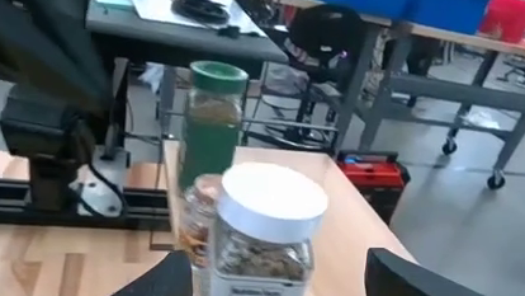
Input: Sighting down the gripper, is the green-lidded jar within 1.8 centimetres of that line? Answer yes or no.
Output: No
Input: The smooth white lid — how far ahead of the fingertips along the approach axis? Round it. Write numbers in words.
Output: Six centimetres
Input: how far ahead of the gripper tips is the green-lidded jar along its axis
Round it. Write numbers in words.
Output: Twenty-two centimetres
